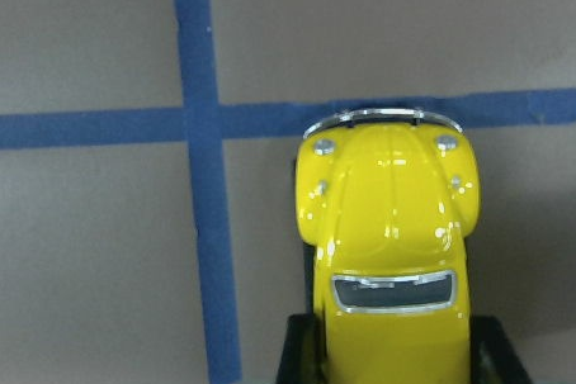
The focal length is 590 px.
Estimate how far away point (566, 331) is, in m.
0.18
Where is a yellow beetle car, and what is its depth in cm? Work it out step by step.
Position in the image: (387, 176)
Endpoints: (314, 275), (466, 275)
Size in pixels = 466 − 314 = 152 px
True size ≈ 3.7 cm
Depth = focal length × true size ÷ size in pixels = 590 × 3.7 ÷ 152 = 14.4 cm
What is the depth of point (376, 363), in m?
0.14
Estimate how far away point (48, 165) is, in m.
0.17
